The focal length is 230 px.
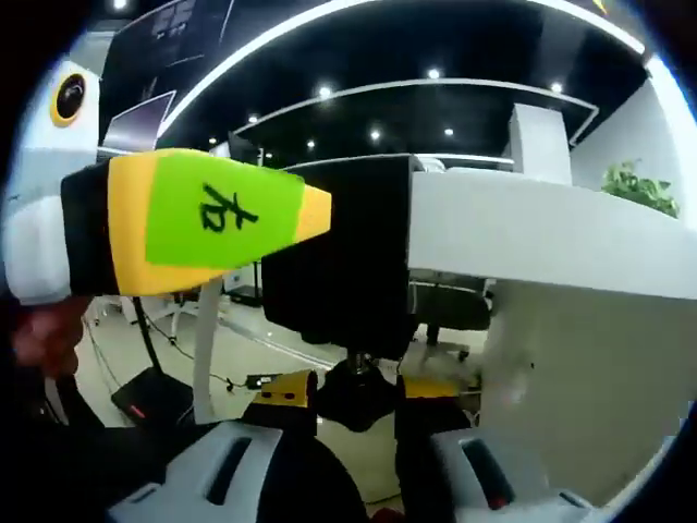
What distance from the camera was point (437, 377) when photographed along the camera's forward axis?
1.025 meters

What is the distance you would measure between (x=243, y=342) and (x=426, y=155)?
5119 millimetres

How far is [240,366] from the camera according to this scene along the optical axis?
1015 millimetres

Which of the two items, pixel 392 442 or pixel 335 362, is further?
pixel 335 362

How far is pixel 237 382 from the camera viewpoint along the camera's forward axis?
0.882m

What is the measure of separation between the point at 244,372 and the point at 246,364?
7.4 cm

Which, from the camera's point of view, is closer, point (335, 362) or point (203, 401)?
point (203, 401)

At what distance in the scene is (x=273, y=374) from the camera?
3.274 feet

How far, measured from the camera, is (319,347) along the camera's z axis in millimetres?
1333

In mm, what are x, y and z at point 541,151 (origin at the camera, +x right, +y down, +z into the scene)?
(2337, -1406, 1971)

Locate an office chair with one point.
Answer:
(447, 307)

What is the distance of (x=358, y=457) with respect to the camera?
574 millimetres

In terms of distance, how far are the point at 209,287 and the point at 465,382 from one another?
1.175 meters

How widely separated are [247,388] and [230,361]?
0.273 metres

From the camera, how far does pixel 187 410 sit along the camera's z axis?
534 mm

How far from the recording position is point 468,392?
0.877 m

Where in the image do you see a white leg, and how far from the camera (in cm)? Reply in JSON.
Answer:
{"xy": [204, 349], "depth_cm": 52.2}

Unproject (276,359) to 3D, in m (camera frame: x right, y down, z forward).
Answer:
(-0.459, 0.540, 1.142)
